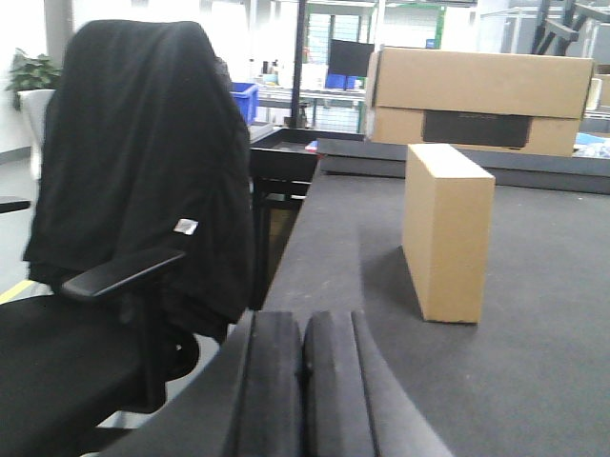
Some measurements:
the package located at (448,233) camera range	42.4 centimeters
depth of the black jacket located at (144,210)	95.4 centimeters
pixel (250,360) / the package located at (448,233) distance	36.4 centimeters
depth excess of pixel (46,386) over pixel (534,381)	43.8 centimeters
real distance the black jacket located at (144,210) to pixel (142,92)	23.9 centimeters
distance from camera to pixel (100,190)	98.4 centimeters
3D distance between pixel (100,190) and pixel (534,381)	86.4 centimeters
